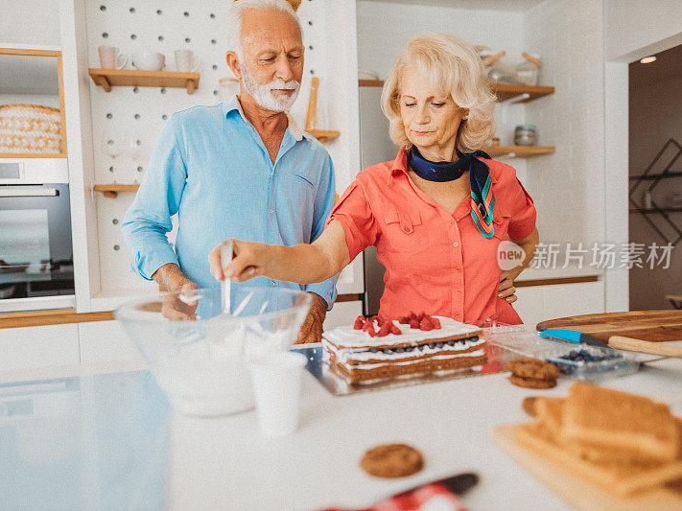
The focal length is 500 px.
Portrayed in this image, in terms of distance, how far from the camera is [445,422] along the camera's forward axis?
2.44 feet

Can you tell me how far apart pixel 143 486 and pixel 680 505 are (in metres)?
0.58

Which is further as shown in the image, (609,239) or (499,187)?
(609,239)

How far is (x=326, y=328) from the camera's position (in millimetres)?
2735

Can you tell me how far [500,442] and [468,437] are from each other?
2.2 inches

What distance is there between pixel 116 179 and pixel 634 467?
289 cm

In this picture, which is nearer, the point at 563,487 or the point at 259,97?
the point at 563,487

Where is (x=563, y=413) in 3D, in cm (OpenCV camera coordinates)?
(27, 19, 62)

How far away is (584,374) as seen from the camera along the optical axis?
0.93 meters

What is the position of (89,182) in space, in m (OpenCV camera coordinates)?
(-1.31, -0.38, 2.59)

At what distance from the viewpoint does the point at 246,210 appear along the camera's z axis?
171 cm

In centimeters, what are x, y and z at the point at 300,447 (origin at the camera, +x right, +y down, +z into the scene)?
(-5, 26, 67)

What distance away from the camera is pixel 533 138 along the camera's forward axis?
3.58 meters

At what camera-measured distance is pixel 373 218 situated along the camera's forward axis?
1532mm

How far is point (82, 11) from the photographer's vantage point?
104 inches

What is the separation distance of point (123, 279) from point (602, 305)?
2977mm

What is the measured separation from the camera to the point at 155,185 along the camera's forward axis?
1664mm

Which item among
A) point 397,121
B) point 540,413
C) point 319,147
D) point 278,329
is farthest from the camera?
point 319,147

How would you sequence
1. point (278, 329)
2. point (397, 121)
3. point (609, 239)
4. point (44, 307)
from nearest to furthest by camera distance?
point (278, 329)
point (397, 121)
point (44, 307)
point (609, 239)

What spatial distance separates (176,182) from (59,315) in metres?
1.19

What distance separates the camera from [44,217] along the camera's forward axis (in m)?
2.38

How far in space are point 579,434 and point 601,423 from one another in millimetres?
28

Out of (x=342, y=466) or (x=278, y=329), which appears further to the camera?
(x=278, y=329)
